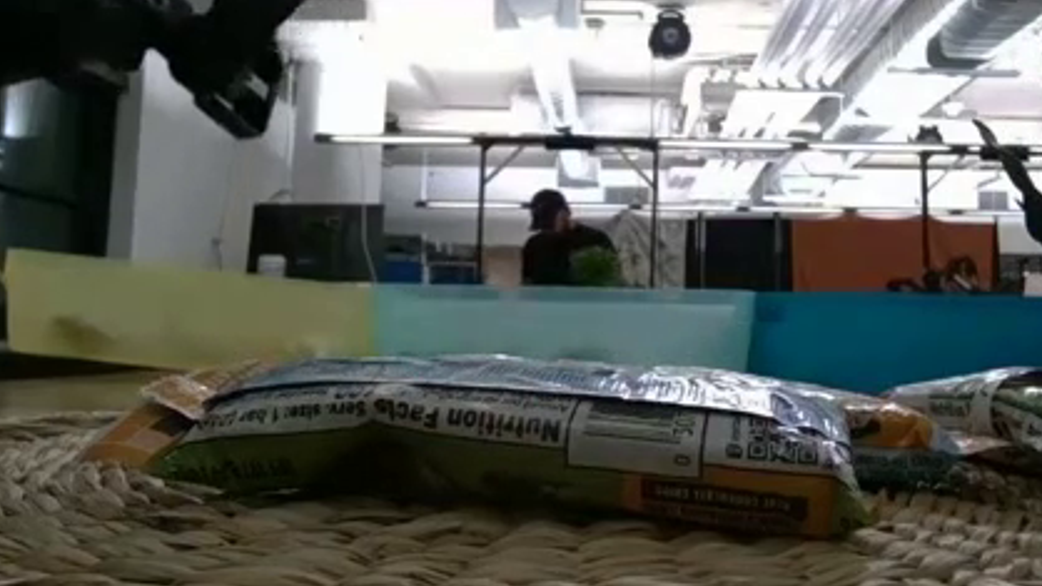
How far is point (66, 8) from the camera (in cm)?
36.4
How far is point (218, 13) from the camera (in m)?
0.401
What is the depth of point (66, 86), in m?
0.409
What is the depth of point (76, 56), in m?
0.388
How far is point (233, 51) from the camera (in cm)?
38.9
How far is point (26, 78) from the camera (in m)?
0.412
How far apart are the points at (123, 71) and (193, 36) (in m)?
0.036
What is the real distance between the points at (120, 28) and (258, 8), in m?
0.073
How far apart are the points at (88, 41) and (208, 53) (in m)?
0.051
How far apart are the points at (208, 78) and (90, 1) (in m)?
0.056
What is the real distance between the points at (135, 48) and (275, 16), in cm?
7.7
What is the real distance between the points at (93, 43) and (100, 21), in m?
0.014
